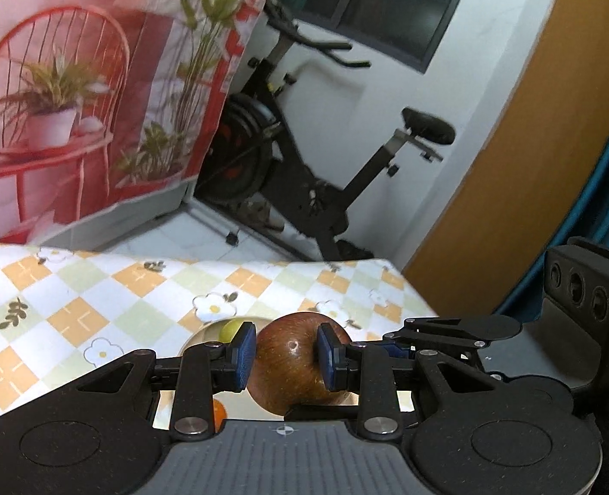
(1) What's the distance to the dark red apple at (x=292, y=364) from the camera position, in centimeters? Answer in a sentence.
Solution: The dark red apple at (x=292, y=364) lies at roughly 15 centimeters from the camera.
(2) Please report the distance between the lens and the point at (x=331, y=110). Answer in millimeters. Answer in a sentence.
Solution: The camera sees the point at (x=331, y=110) at a depth of 1376 millimeters.
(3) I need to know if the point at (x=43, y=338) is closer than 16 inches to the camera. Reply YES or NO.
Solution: YES
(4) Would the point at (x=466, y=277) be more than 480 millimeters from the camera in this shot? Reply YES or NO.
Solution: YES
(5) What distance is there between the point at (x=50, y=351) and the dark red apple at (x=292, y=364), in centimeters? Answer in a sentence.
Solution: The dark red apple at (x=292, y=364) lies at a distance from the point at (x=50, y=351) of about 27 centimeters.
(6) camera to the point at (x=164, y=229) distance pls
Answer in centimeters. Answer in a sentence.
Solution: The camera sees the point at (x=164, y=229) at a depth of 124 centimeters.
